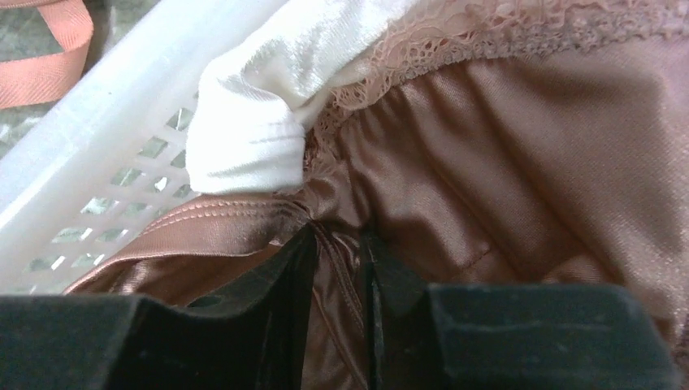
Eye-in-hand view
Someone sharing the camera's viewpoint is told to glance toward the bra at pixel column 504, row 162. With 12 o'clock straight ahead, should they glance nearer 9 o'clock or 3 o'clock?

3 o'clock.

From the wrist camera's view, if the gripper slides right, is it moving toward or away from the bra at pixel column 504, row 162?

Toward.

